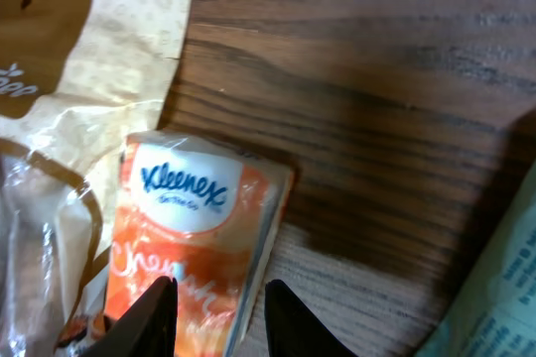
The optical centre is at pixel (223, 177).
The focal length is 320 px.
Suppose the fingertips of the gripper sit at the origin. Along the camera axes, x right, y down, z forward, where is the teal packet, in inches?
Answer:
[2.3, -0.1, -1.0]
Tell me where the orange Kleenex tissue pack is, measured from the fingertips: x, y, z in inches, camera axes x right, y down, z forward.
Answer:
[-0.2, -1.2, -0.1]
